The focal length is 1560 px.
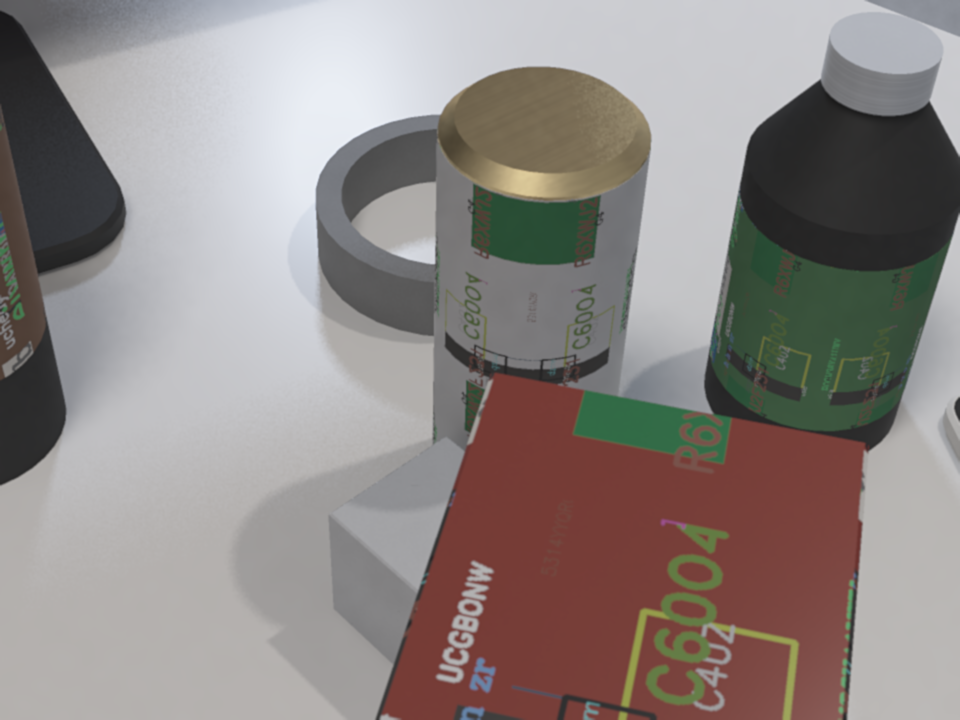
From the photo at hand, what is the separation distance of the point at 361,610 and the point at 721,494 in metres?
0.204

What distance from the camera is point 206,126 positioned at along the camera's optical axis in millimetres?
601

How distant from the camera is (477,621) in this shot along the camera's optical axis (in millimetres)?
220

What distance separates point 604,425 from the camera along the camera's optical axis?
0.815 feet

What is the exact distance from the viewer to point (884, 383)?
1.531 feet

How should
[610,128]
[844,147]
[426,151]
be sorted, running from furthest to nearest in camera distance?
[426,151] > [844,147] > [610,128]

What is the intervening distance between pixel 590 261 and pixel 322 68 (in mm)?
280

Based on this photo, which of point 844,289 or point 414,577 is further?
point 844,289

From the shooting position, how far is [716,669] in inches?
8.49

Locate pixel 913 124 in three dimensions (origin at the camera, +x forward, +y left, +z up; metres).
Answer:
(0.418, -0.116, 0.063)

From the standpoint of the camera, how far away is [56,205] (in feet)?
1.799

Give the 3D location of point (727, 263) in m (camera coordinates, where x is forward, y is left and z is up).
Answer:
(0.470, -0.075, 0.029)

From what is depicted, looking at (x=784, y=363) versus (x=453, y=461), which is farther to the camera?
(x=784, y=363)

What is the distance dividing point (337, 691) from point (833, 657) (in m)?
0.225

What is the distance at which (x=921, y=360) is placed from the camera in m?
0.520

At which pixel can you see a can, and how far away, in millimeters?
(534, 236), 375 millimeters

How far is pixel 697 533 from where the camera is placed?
233mm

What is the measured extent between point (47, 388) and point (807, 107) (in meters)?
0.236
